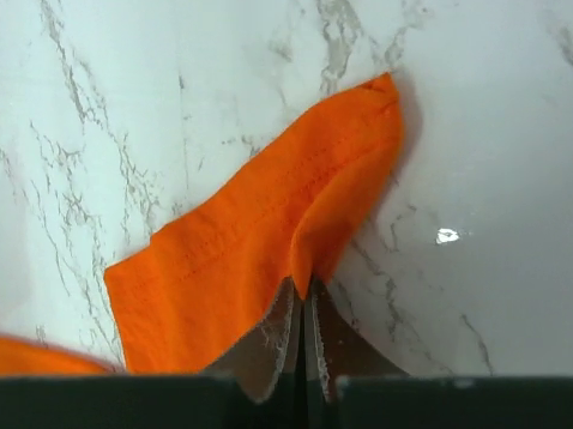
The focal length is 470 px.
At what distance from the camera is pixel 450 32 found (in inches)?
4.57

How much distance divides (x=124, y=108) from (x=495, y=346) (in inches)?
6.82

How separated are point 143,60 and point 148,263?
84 millimetres

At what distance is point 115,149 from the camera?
0.707 feet

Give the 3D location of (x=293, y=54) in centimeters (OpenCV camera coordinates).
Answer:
(0.2, -5.0, 14.7)

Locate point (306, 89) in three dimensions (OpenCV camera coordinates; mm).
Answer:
(6, -39, 146)

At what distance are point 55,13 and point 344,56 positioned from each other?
170 mm

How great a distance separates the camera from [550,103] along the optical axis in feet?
0.340

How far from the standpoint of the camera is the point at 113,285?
8.63 inches

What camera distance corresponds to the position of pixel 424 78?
4.79 inches

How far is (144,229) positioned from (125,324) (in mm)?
46

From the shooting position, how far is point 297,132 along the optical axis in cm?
14.4

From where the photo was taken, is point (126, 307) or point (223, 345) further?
point (126, 307)

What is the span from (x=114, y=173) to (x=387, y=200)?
13.9 cm

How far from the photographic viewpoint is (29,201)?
0.278m

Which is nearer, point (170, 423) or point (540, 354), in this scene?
point (170, 423)

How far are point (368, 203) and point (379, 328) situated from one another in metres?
0.039

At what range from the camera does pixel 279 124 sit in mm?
154

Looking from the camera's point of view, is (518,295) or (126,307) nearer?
(518,295)

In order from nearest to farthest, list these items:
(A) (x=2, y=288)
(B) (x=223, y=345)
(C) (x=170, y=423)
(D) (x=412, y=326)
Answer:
(C) (x=170, y=423), (D) (x=412, y=326), (B) (x=223, y=345), (A) (x=2, y=288)

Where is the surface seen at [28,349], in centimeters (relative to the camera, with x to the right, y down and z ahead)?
(-16.2, 8.5, 30.0)

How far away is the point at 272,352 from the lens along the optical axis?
8.7cm

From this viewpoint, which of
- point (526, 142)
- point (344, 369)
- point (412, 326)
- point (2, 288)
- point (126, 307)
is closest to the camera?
point (344, 369)
